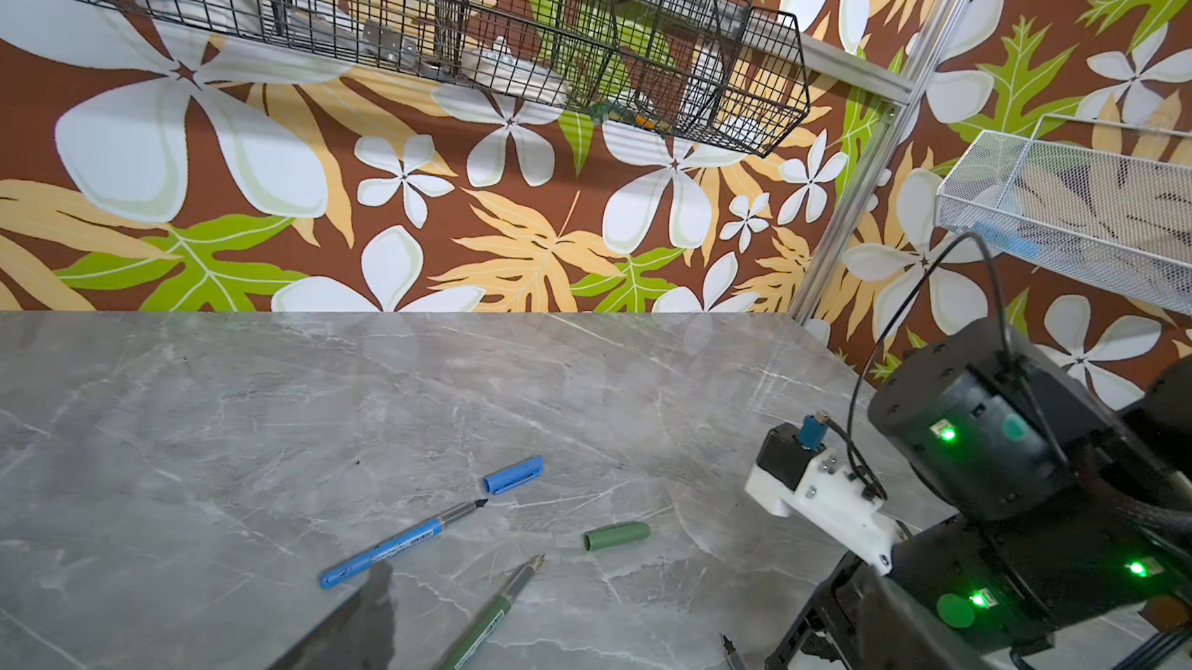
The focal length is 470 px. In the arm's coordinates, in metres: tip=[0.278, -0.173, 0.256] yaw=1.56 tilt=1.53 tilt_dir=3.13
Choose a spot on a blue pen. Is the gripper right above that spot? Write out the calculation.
Blue pen: pixel (425, 529)
Going straight down, the gripper lands: below the image
Gap right in the image ≈ -0.091 m
Gap up in the image ≈ 0.187 m
Image right, in the arm's axes = (cos(yaw), sin(yaw)) = (cos(1.56), sin(1.56)) = (0.011, 1.000)
Image up, in the arm's axes = (-sin(yaw), cos(yaw)) = (-1.000, 0.011)
Move = gap right × image right + gap up × image up = -0.091 × (0.011, 1.000) + 0.187 × (-1.000, 0.011) = (-0.188, -0.089) m
Target = tip + move = (0.278, -0.173) + (-0.188, -0.089) = (0.090, -0.262) m
Distance to move = √((-0.188)² + (-0.089)²) = 0.208 m
Lined up (within 0.02 m)? 0.208 ≥ 0.02, so no
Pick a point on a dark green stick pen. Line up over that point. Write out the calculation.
Dark green stick pen: pixel (462, 652)
Going straight down, the gripper lands: below the image
Gap right in the image ≈ -0.040 m
Gap up in the image ≈ 0.113 m
Image right, in the arm's axes = (cos(yaw), sin(yaw)) = (cos(1.56), sin(1.56)) = (0.011, 1.000)
Image up, in the arm's axes = (-sin(yaw), cos(yaw)) = (-1.000, 0.011)
Move = gap right × image right + gap up × image up = -0.040 × (0.011, 1.000) + 0.113 × (-1.000, 0.011) = (-0.113, -0.039) m
Target = tip + move = (0.278, -0.173) + (-0.113, -0.039) = (0.165, -0.212) m
Distance to move = √((-0.113)² + (-0.039)²) = 0.120 m
Lined up to begin with (within 0.02 m)? 0.120 ≥ 0.02, so no
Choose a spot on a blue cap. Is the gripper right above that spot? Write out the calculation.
Blue cap: pixel (527, 471)
Going straight down, the gripper lands: below the image
Gap right in the image ≈ -0.028 m
Gap up in the image ≈ 0.261 m
Image right, in the arm's axes = (cos(yaw), sin(yaw)) = (cos(1.56), sin(1.56)) = (0.011, 1.000)
Image up, in the arm's axes = (-sin(yaw), cos(yaw)) = (-1.000, 0.011)
Move = gap right × image right + gap up × image up = -0.028 × (0.011, 1.000) + 0.261 × (-1.000, 0.011) = (-0.261, -0.025) m
Target = tip + move = (0.278, -0.173) + (-0.261, -0.025) = (0.017, -0.198) m
Distance to move = √((-0.261)² + (-0.025)²) = 0.262 m
Lined up (within 0.02 m)? 0.262 ≥ 0.02, so no
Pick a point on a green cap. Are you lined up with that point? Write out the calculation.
Green cap: pixel (630, 532)
Going straight down, the gripper lands: below the image
Gap right in the image ≈ 0.069 m
Gap up in the image ≈ 0.220 m
Image right, in the arm's axes = (cos(yaw), sin(yaw)) = (cos(1.56), sin(1.56)) = (0.011, 1.000)
Image up, in the arm's axes = (-sin(yaw), cos(yaw)) = (-1.000, 0.011)
Move = gap right × image right + gap up × image up = 0.069 × (0.011, 1.000) + 0.220 × (-1.000, 0.011) = (-0.219, 0.071) m
Target = tip + move = (0.278, -0.173) + (-0.219, 0.071) = (0.059, -0.102) m
Distance to move = √((-0.219)² + 0.071²) = 0.230 m
Lined up (within 0.02 m)? 0.230 ≥ 0.02, so no
